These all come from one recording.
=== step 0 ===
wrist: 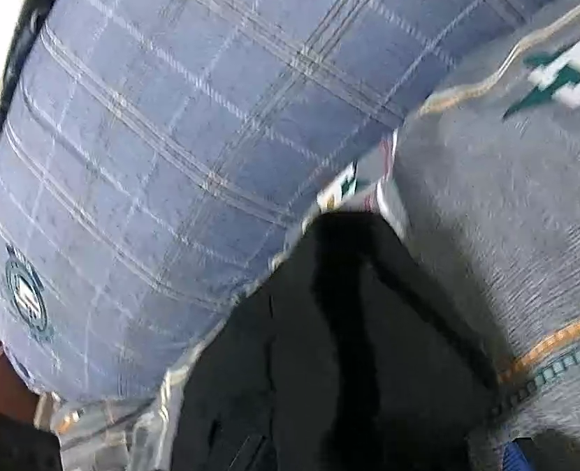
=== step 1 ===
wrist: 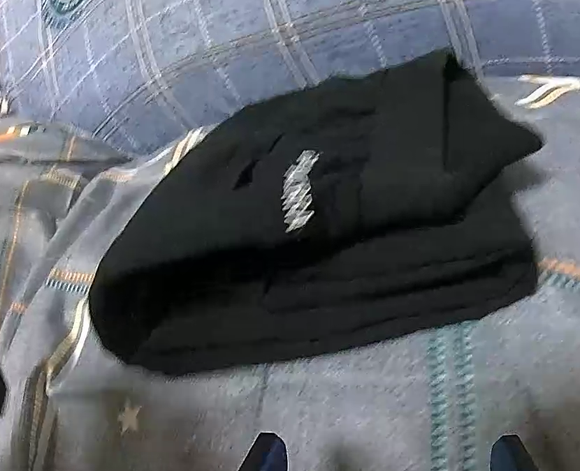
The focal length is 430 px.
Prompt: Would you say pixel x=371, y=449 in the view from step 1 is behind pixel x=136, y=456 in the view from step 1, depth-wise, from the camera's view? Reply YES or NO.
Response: NO

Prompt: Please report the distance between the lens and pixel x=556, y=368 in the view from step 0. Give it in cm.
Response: 11.2 cm

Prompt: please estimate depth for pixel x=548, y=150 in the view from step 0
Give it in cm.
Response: 16.4 cm

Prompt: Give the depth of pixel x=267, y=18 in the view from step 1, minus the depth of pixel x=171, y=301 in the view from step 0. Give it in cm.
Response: -14.5 cm

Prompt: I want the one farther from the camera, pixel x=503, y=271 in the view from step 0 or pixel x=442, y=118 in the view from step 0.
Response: Pixel x=442, y=118 in the view from step 0

